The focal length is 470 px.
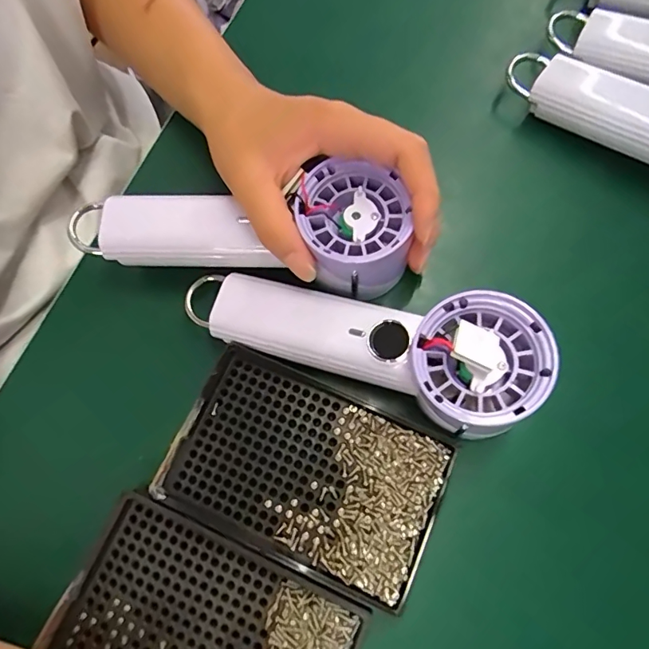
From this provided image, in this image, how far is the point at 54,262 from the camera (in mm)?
364

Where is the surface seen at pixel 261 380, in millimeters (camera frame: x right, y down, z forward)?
(-35, 32, 264)

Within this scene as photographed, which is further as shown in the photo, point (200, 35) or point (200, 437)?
point (200, 35)

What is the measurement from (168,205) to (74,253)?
0.153 metres

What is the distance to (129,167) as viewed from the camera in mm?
409

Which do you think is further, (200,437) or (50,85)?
(50,85)

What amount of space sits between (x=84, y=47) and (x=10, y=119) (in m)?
0.072

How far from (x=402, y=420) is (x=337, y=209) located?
0.119 m

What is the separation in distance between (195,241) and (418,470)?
0.173m

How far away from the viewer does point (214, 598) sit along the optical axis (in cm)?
23.5

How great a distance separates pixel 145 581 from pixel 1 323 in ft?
0.770

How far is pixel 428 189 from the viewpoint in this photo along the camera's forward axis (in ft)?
0.739

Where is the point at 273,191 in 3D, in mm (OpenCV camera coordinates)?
(-27, -69, 243)

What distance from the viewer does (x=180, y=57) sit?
289mm

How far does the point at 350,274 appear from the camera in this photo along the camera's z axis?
0.814 ft

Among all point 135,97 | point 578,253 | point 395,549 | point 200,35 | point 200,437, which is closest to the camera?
point 395,549

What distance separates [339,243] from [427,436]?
0.367 feet

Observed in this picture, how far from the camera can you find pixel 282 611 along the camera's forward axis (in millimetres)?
231

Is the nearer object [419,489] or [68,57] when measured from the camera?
[419,489]

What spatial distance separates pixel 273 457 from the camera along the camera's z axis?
0.252 m

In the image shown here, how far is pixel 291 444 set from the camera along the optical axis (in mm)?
254

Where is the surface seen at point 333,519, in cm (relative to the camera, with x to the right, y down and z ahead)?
(0.5, 10.0, 24.1)

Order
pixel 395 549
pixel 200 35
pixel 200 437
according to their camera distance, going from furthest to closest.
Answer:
pixel 200 35, pixel 200 437, pixel 395 549
